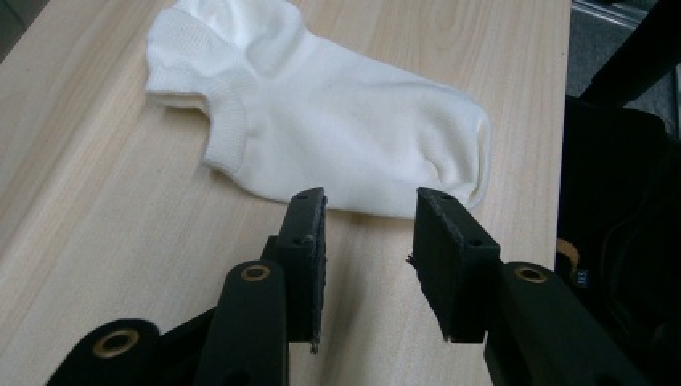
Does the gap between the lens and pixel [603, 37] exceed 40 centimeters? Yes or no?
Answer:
Yes.
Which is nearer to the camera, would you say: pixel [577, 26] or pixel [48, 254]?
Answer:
pixel [48, 254]
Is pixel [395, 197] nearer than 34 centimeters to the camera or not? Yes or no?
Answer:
Yes.
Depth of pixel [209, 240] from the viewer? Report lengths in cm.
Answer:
13
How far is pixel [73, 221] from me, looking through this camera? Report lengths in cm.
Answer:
13
